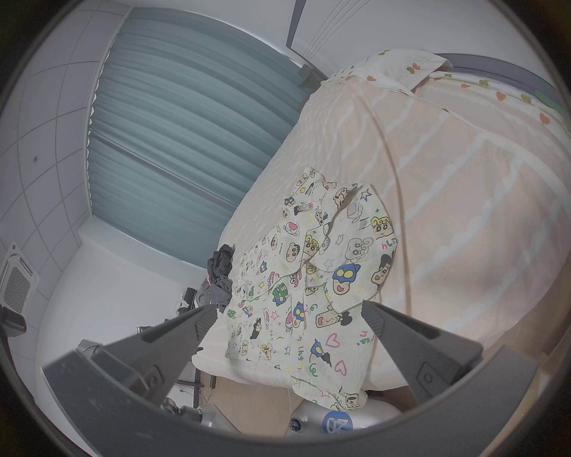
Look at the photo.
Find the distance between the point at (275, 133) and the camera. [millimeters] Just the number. 1447
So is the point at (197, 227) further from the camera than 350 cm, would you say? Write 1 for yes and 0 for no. 0
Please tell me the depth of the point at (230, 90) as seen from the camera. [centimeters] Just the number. 110.3
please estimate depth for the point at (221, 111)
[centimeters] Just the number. 122.1
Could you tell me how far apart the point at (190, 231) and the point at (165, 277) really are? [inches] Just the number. 38.4
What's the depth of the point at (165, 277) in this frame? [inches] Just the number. 85.4
